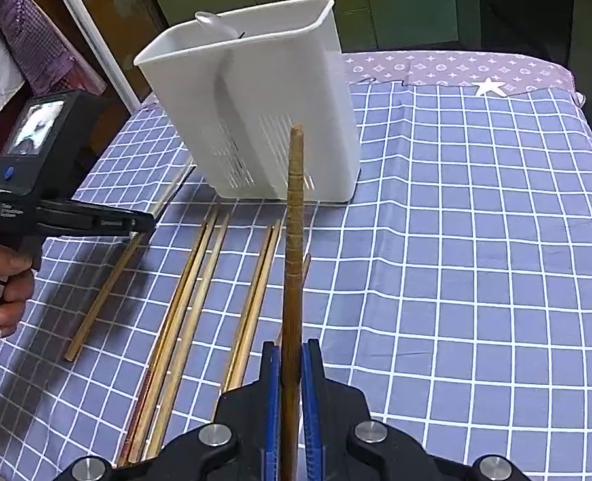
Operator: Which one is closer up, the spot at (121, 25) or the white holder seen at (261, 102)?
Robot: That would be the white holder seen at (261, 102).
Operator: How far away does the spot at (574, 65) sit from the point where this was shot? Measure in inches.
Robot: About 30.9 inches from the camera.
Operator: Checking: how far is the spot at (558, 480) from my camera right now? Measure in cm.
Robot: Looks like 16.6 centimetres.
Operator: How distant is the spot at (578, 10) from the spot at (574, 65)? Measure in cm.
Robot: Approximately 16.2 centimetres.
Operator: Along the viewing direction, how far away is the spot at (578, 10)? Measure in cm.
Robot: About 66.3 centimetres.
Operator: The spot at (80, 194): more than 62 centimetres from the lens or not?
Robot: no
